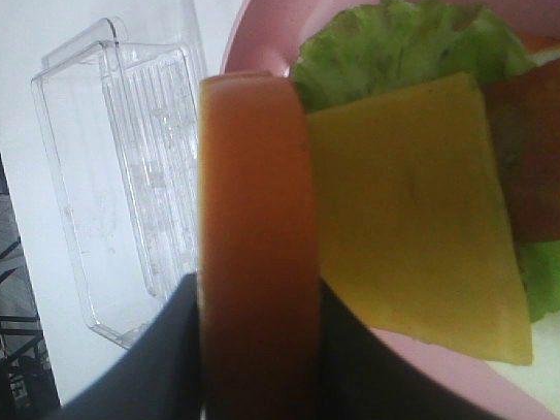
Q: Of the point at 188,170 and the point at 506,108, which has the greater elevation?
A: The point at 506,108
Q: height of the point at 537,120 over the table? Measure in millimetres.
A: 35 mm
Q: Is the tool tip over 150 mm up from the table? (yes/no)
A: No
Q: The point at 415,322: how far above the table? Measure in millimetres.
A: 35 mm
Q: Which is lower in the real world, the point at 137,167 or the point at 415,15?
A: The point at 137,167
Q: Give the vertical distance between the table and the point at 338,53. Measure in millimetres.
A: 24 mm
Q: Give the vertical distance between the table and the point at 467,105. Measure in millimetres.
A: 35 mm
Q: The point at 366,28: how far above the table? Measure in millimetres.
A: 24 mm
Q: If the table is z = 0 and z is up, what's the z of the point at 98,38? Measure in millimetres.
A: 47 mm
